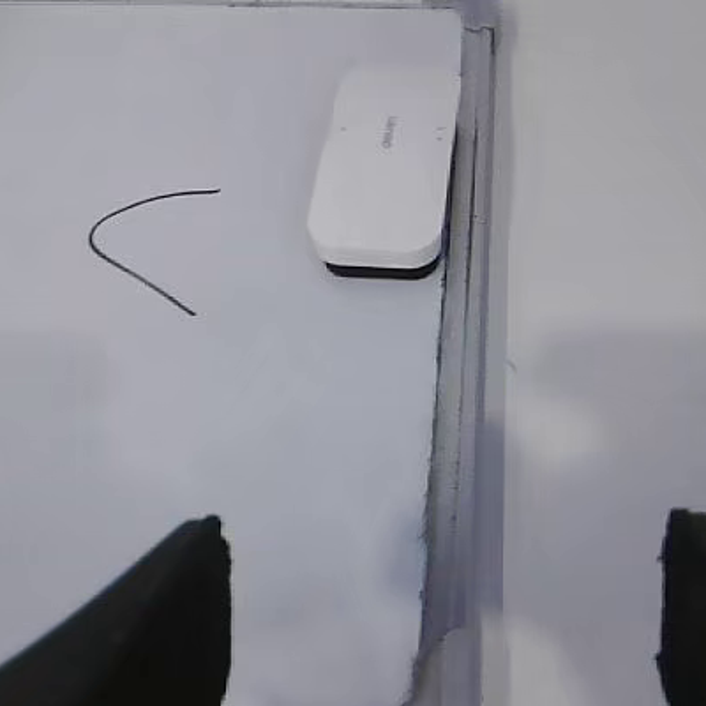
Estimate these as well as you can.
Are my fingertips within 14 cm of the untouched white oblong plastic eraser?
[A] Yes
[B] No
[B] No
